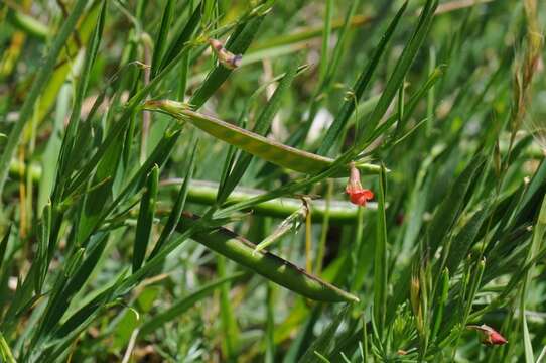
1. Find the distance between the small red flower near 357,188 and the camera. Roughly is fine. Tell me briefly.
32 centimetres, roughly.
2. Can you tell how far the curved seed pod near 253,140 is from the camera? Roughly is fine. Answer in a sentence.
It's about 33 centimetres away.
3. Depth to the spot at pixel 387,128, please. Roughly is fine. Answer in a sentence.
The camera is 33 centimetres from the spot at pixel 387,128.
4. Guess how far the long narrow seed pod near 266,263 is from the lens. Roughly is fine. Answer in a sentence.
It's roughly 35 centimetres from the lens.
